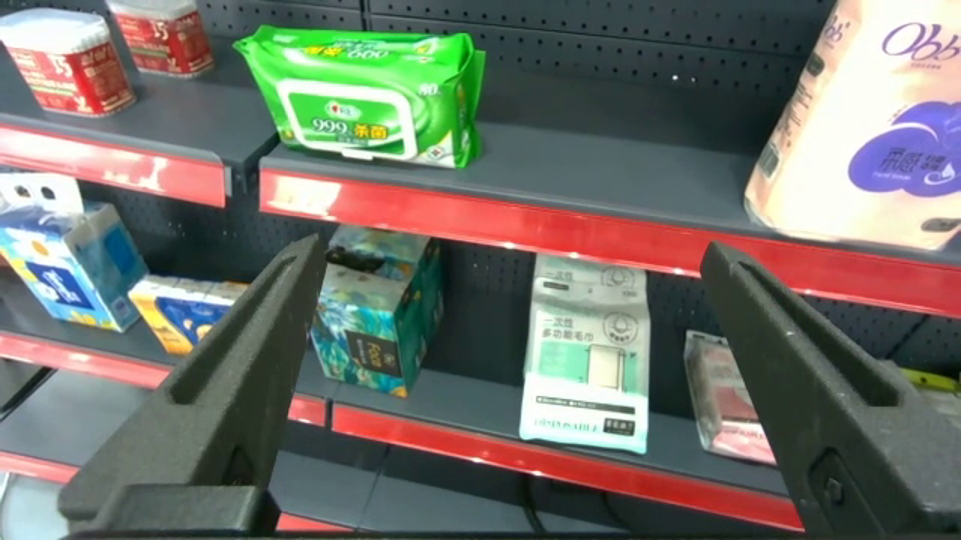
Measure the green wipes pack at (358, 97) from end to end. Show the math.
Actual span ≈ 17.9 cm
Endpoints: (261, 93), (479, 102)
Apparent span = sqrt((479 - 261)^2 + (102 - 93)^2) = 218 px
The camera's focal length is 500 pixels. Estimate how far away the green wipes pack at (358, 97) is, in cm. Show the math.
Distance from the camera = focal length * actual span / apparent span = 500 * 17.9 / 218 = 41.1 cm
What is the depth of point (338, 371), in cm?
67.3
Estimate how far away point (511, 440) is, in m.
0.648
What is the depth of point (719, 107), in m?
0.562
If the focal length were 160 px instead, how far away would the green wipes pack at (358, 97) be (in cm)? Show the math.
Distance from the camera = focal length * actual span / apparent span = 160 * 17.9 / 218 = 13.1 cm
